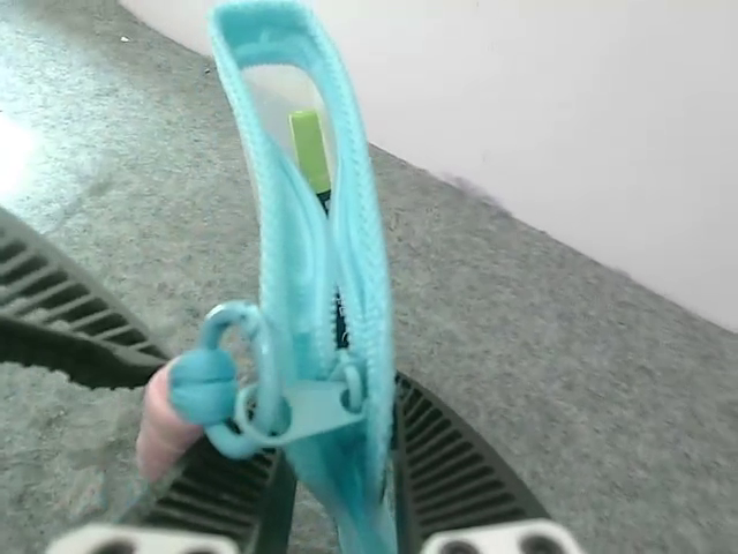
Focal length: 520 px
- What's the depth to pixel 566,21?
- 38.0 centimetres.
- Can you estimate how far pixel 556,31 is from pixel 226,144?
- 26.7 centimetres.
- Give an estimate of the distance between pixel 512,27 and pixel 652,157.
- 14.7 centimetres.
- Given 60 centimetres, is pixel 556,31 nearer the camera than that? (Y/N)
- Y.
